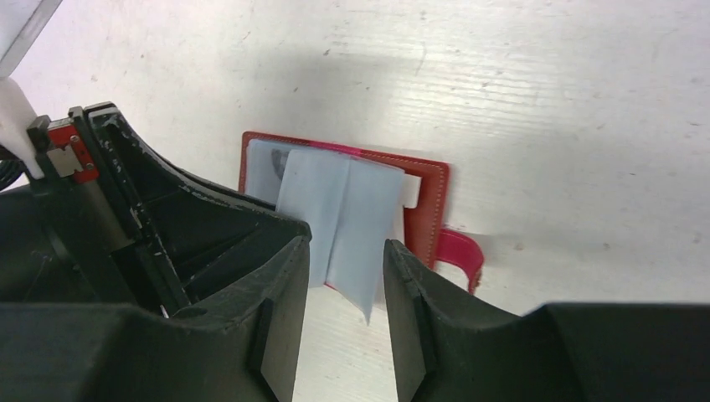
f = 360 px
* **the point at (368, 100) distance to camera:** 24 centimeters
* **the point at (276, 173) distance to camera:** 26 centimeters
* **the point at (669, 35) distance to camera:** 17 centimeters
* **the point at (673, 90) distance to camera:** 17 centimeters
